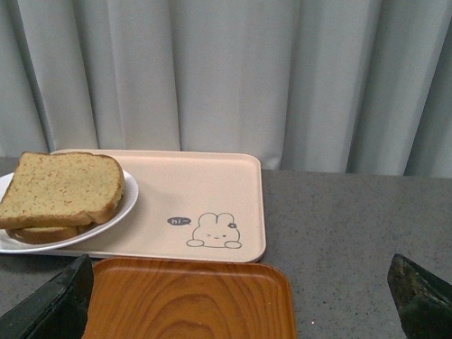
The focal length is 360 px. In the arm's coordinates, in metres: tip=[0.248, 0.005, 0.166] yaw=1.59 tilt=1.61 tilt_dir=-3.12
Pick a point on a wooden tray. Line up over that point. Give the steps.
Wooden tray: pixel (205, 327)
Spot straight below the gripper: below the image
Offset right in the image ≈ -0.015 m
Offset up in the image ≈ 0.164 m
Image right, in the arm's axes = (cos(yaw), sin(yaw)) = (cos(1.59), sin(1.59)) = (-0.019, 1.000)
Image up, in the arm's axes = (-sin(yaw), cos(yaw)) = (-1.000, -0.019)
Move = offset right × image right + offset up × image up = -0.015 × (-0.019, 1.000) + 0.164 × (-1.000, -0.019) = (-0.164, -0.018) m
Target = tip + move = (0.248, 0.005) + (-0.164, -0.018) = (0.084, -0.013) m
Length of the move = √((-0.164)² + (-0.018)²) = 0.165 m
Lined up already (within 0.02 m)? 0.165 ≥ 0.02, so no
